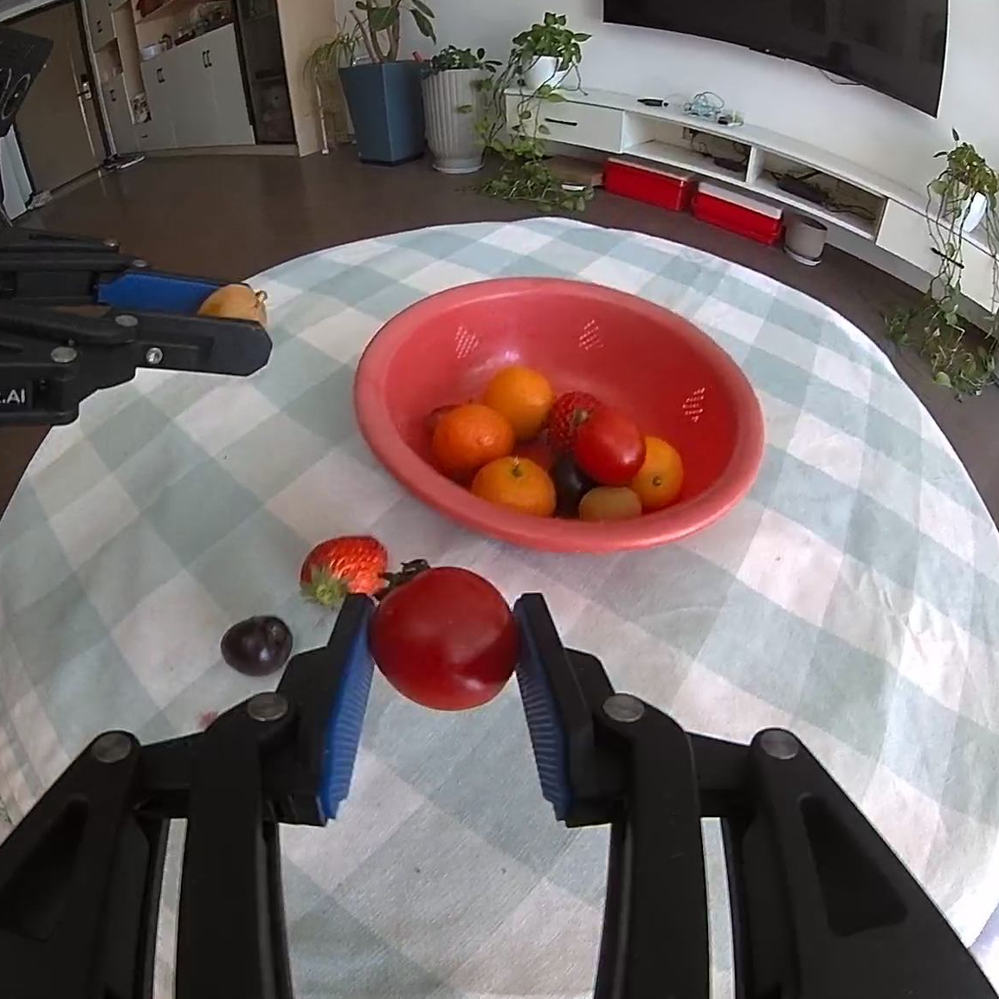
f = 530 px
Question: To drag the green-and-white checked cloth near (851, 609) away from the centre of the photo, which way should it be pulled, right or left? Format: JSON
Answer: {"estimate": "right"}

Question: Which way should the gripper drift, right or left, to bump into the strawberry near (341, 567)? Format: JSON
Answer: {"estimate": "left"}

